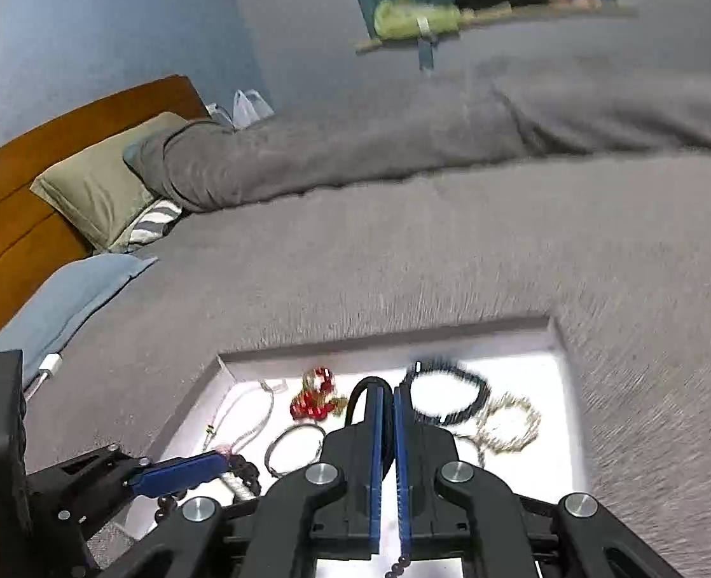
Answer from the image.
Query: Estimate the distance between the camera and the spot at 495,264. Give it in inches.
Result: Approx. 14.6 inches
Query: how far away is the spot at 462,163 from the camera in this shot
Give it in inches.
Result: Approx. 25.4 inches
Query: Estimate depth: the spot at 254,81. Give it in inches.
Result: Approx. 84.4 inches
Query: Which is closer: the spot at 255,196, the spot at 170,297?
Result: The spot at 170,297
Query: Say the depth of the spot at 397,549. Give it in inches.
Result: Approx. 6.8 inches
